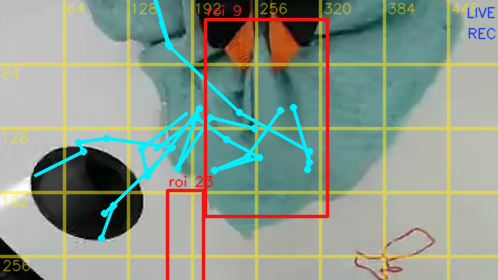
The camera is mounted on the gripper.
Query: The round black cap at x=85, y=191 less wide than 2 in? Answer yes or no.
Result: No
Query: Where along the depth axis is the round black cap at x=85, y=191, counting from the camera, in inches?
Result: The depth of the round black cap at x=85, y=191 is 9.9 in.
